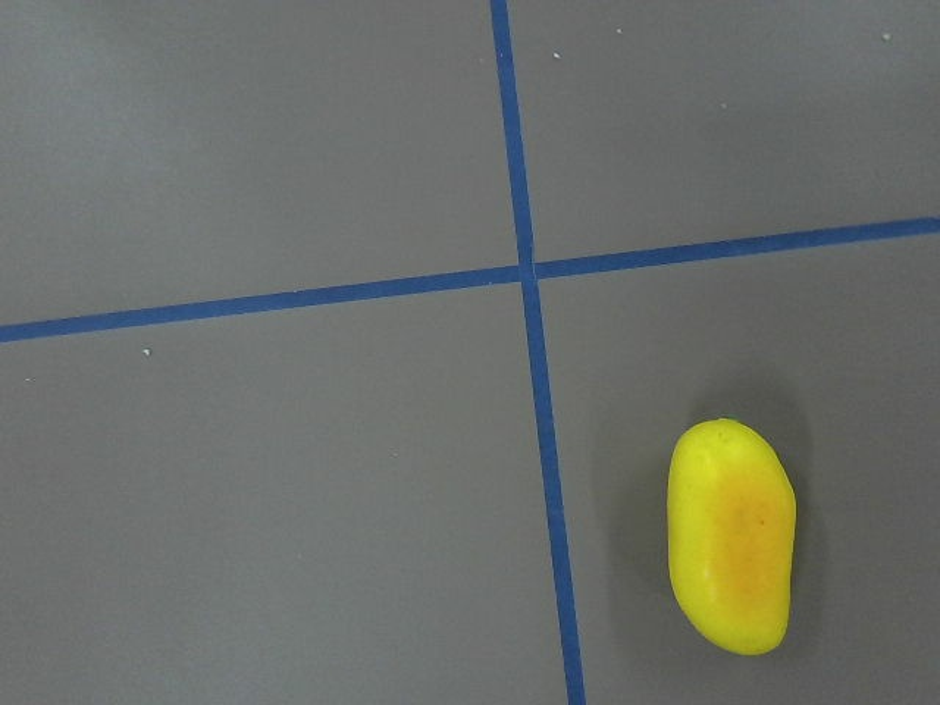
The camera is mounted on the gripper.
The estimate for the length of the mango is 4.5 inches.
The mango has a depth from the camera of 12.8 inches.
The estimated width of the mango is 2.4 inches.
